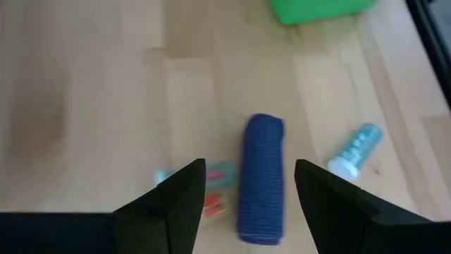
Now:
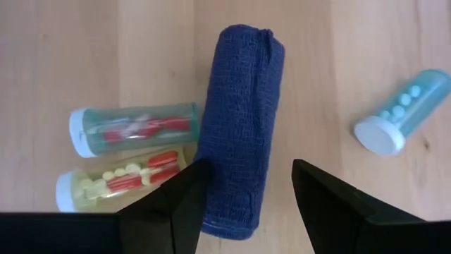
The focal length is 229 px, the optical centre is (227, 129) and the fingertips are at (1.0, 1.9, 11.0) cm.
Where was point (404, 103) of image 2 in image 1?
[356, 145]
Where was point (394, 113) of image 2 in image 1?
[351, 152]
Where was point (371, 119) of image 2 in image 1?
[336, 159]
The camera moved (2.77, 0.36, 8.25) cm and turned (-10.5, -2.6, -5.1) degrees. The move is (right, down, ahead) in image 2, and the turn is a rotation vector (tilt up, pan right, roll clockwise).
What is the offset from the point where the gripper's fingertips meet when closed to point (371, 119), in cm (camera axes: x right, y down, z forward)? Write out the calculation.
Same point in image 1: (336, 159)
Lens distortion: small
Without the rotation = (336, 159) rotated by (10.5, 2.6, 5.1) degrees = (346, 127)
Parallax in x = 346 - 371 = -25 px
Pixels from centre = 346 - 227 = 119 px
Depth = (focal length * move right - pixels from centre * move ahead) / parallax = (229 * 2.77 - 119 * 8.25) / (-25) = (634.33 - 981.75) / (-25) = -347.42 / (-25) = 13.9 cm
Right of the camera ~ 8.9 cm
Down from the camera ~ -0.6 cm
From the fingertips = (right, down, depth) - fingertips = (8.9, -0.6, 13.9) - (1.0, 1.9, 11.0) = (7.9, -2.5, 2.9) cm
Would the fingertips close on that exact spot? no
